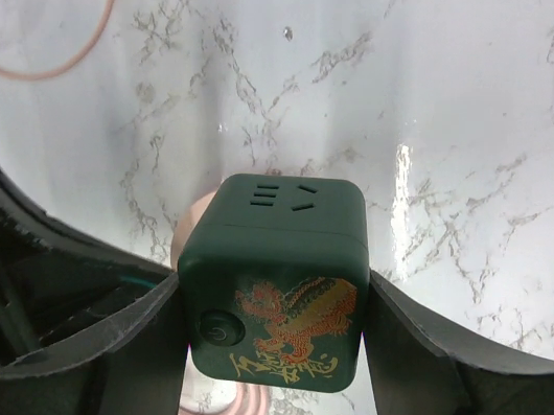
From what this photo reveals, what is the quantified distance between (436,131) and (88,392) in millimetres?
221

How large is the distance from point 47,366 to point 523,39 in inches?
9.90

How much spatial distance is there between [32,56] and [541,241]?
0.34 meters

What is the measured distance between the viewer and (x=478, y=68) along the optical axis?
8.74 inches

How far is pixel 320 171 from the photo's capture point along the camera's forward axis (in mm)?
253

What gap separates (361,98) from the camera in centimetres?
23.8

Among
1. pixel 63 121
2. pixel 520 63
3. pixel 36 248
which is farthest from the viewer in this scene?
pixel 63 121

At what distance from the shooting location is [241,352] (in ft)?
0.42

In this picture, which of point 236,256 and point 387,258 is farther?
point 387,258

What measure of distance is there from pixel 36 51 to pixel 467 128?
27.3cm

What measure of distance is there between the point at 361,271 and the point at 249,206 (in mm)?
46

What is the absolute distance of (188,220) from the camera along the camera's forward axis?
0.27 meters

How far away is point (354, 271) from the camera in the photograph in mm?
112

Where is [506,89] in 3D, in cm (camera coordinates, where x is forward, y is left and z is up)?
(22.2, -12.5, 6.4)

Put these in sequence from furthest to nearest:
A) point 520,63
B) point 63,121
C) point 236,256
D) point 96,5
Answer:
point 63,121, point 96,5, point 520,63, point 236,256

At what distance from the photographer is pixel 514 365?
6.4 centimetres

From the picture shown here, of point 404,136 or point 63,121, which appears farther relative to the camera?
point 63,121

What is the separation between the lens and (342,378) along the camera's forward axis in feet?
0.42

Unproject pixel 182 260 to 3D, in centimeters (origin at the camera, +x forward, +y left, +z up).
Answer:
(12.0, 2.8, -1.6)

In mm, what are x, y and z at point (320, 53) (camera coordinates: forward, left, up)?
(236, -25, 88)

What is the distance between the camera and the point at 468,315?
0.26m

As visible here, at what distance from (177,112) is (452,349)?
22.5 cm
